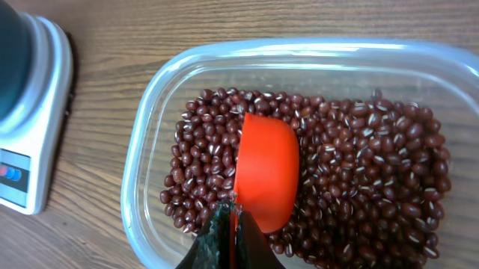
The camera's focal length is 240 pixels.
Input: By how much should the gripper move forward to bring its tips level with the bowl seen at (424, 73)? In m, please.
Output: roughly 0.071 metres
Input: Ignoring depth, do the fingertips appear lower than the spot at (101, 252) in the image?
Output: no
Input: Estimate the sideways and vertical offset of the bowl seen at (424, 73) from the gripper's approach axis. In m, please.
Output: right by 0.109 metres and up by 0.045 metres
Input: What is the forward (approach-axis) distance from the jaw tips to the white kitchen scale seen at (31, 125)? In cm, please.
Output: roughly 16.3 centimetres
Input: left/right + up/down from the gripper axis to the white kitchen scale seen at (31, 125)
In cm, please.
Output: left by 22.1 centimetres and down by 2.8 centimetres
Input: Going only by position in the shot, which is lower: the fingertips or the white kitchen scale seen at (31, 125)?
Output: the fingertips
